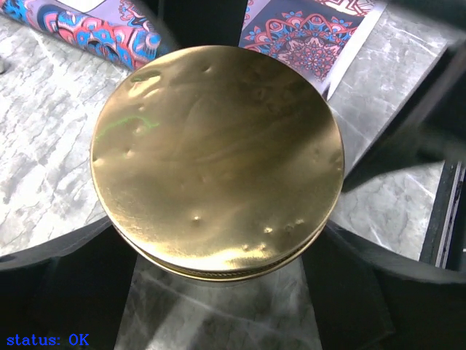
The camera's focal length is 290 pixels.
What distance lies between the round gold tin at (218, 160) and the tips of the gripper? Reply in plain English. It's 6.6 cm.
